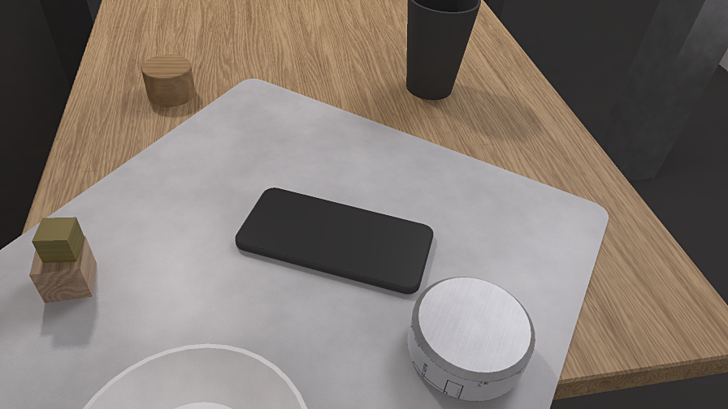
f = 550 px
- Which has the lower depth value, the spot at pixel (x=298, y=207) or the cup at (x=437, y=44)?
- The spot at pixel (x=298, y=207)
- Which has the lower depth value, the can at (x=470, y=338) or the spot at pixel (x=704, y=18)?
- The can at (x=470, y=338)
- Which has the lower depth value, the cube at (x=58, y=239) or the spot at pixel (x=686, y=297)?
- The cube at (x=58, y=239)
